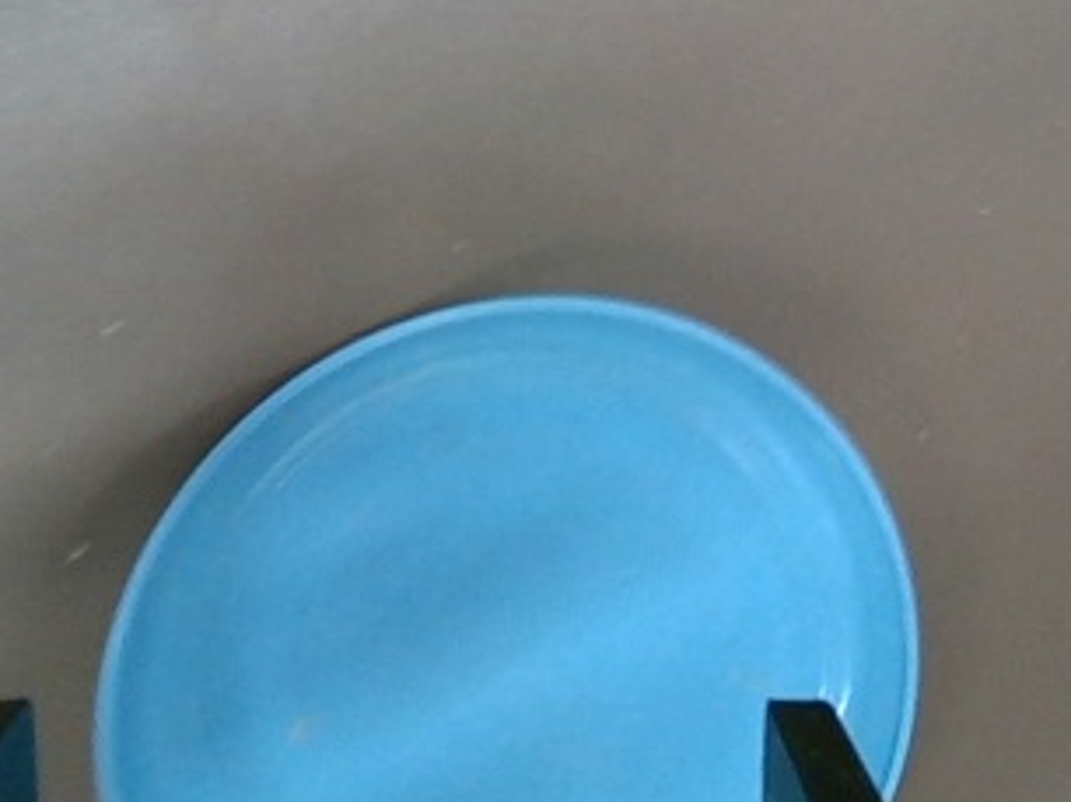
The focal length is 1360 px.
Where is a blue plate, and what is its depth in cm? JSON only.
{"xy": [509, 667], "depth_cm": 33.7}
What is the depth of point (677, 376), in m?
0.330
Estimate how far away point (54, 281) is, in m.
0.315
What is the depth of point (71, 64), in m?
0.311
